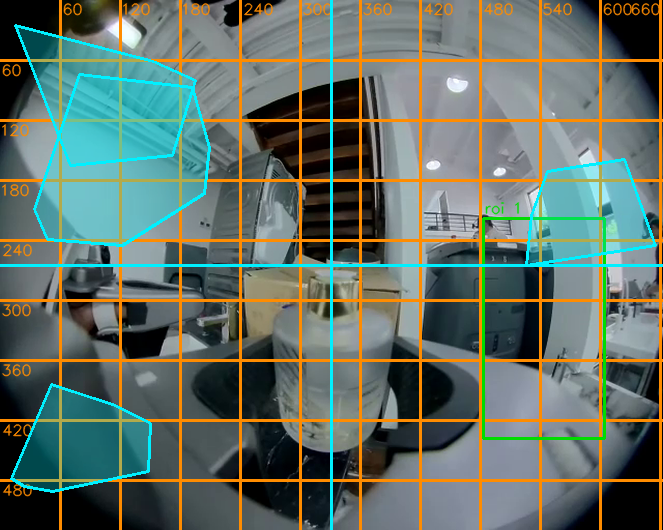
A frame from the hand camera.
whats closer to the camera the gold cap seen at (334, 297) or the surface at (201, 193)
gold cap seen at (334, 297)
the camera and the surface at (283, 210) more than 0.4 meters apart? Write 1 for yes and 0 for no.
1
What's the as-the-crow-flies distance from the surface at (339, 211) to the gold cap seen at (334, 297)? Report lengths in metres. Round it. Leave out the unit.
2.2
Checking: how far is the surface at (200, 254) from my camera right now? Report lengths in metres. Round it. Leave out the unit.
1.9
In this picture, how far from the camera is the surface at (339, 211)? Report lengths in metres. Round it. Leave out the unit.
2.1
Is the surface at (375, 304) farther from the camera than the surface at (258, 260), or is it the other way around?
surface at (258, 260)
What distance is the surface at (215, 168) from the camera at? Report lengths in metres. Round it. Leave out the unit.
1.7
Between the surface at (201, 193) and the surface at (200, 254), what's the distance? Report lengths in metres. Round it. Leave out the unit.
1.0
